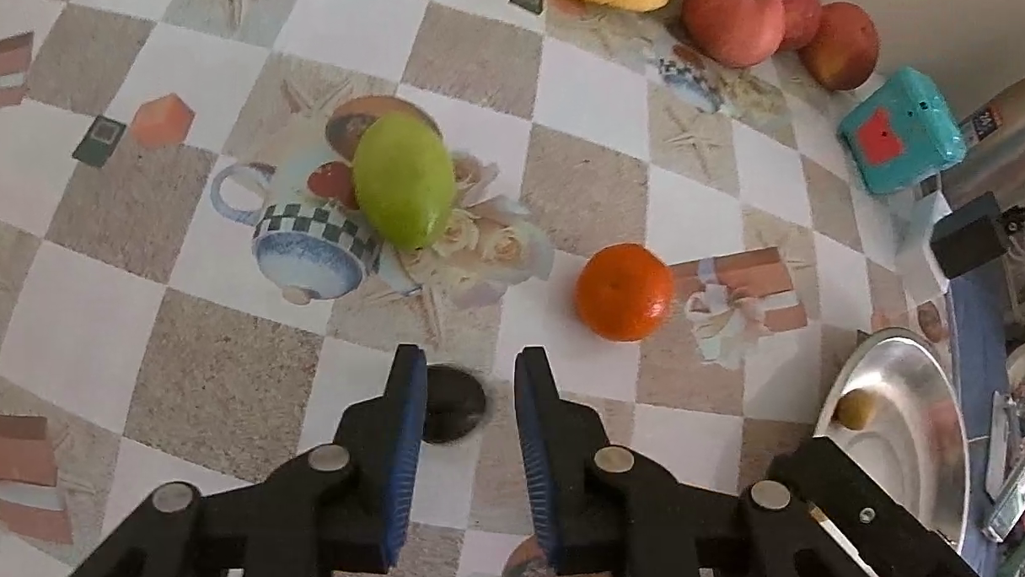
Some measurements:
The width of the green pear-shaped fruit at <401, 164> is 4.5 centimeters.
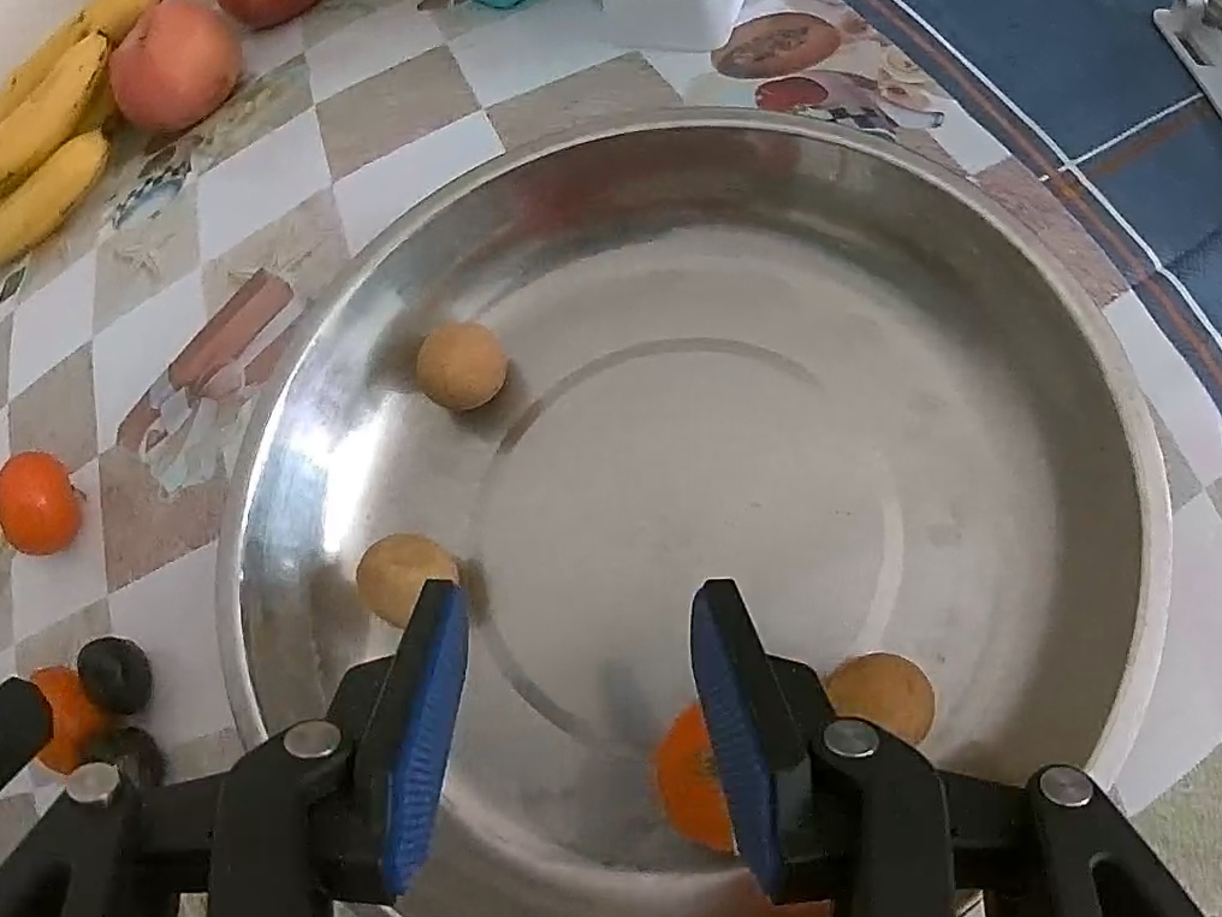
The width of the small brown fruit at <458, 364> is 2.6 centimeters.
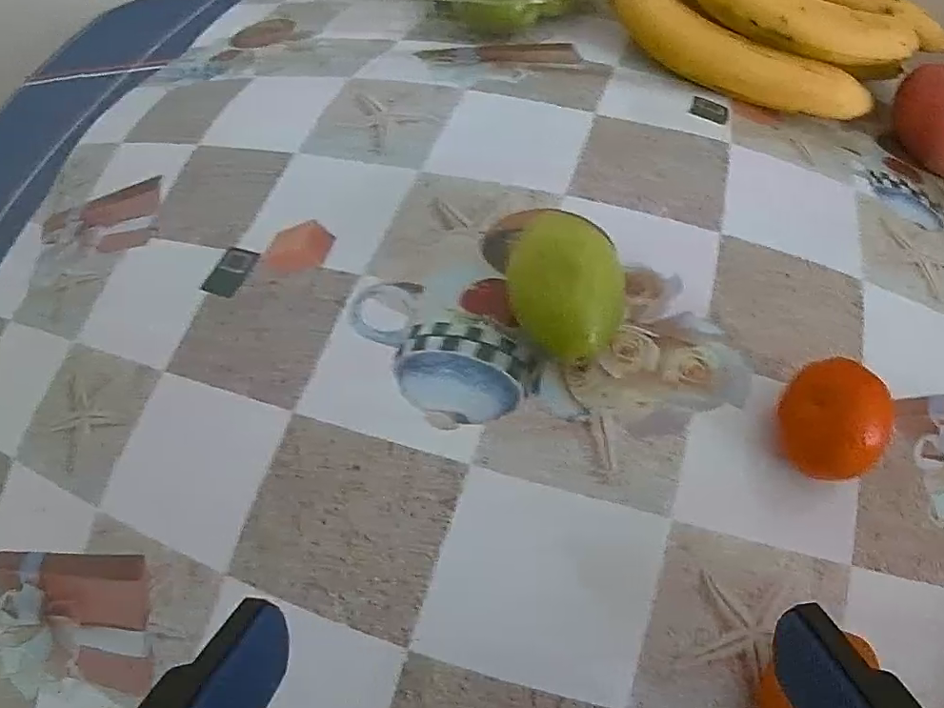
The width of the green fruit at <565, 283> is 4.3 centimeters.
